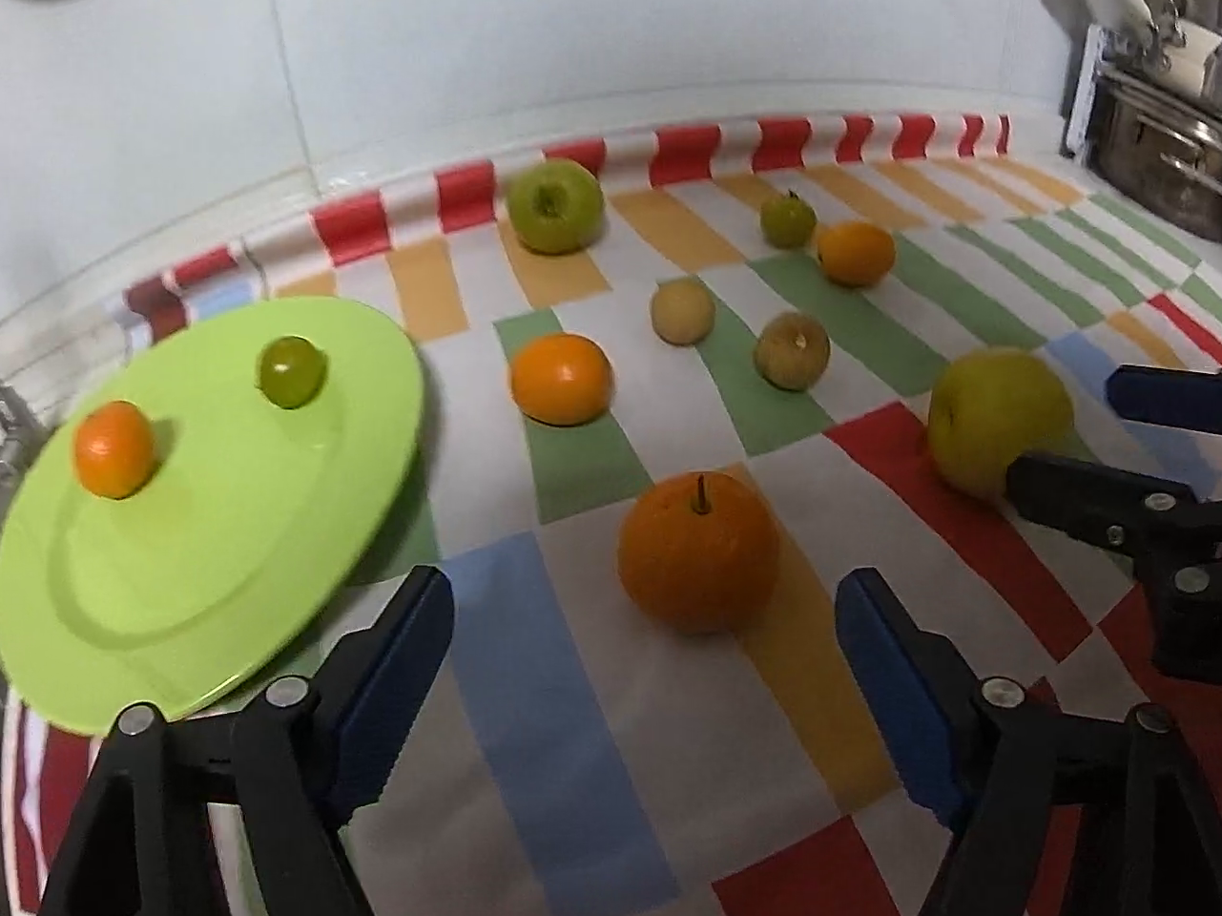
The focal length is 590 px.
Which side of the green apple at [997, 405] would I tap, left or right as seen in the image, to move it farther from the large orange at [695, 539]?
Left
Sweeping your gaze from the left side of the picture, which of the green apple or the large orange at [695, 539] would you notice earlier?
The large orange
